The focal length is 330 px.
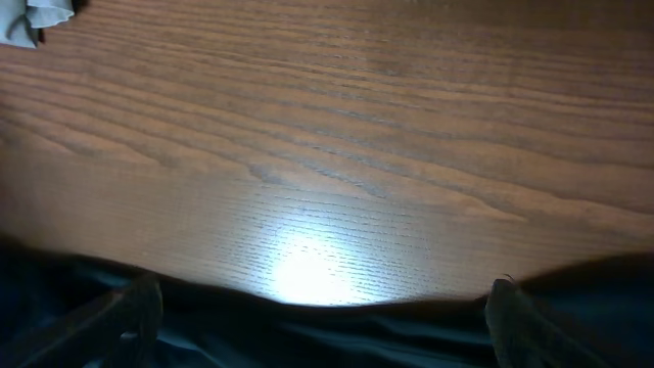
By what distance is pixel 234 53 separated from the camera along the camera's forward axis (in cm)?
25.1

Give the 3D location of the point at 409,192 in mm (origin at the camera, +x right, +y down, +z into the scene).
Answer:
(63, 8, 245)

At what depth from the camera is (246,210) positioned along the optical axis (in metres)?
0.27

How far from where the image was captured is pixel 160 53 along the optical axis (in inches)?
10.28

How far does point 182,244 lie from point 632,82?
349 mm

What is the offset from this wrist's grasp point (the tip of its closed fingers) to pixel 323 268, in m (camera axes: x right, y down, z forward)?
(0.000, 0.035, 0.173)

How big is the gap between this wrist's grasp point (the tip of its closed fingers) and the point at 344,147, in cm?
16.6

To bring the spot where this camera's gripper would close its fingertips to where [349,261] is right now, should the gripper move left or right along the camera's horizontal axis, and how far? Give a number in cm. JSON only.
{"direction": "right", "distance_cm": 2.1}

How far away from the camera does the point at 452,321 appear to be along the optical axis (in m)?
0.25

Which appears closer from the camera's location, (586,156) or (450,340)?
(586,156)

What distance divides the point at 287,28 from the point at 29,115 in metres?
0.25

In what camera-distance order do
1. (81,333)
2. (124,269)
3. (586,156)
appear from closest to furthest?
1. (81,333)
2. (586,156)
3. (124,269)

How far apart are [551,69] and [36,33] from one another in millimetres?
396

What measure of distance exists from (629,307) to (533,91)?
0.16 meters

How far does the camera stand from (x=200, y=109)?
0.864ft

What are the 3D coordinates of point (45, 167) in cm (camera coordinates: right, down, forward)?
(-25.5, -1.4, 30.0)

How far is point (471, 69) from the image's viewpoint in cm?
22.3

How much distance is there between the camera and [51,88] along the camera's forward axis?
285 mm

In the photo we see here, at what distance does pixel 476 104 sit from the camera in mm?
227

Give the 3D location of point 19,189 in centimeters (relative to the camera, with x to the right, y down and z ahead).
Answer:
(-28.7, 0.7, 31.0)

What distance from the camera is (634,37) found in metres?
0.20

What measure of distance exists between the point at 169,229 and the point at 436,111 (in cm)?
23.9

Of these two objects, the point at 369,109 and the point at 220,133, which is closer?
the point at 369,109

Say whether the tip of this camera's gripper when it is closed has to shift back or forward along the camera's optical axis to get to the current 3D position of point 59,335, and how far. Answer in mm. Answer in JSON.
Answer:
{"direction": "back", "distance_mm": 29}

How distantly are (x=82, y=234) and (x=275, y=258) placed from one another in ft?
0.62

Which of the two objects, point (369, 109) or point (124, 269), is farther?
point (124, 269)

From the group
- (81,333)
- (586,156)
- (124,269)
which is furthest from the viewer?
(124,269)
